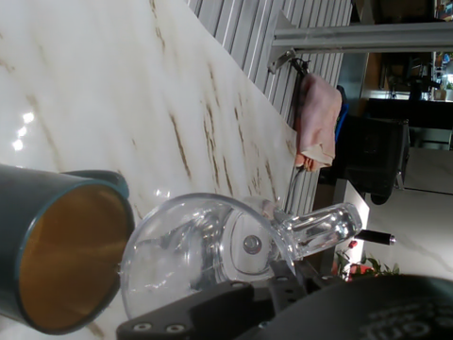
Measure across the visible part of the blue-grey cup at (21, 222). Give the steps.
Real span: about 8.0 cm
Endpoints: (14, 318), (25, 169)
Span in pixels = sqrt((25 - 14)^2 + (318 - 169)^2) = 149 px
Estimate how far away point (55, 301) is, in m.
0.251
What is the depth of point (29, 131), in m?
0.311
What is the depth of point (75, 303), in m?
0.250
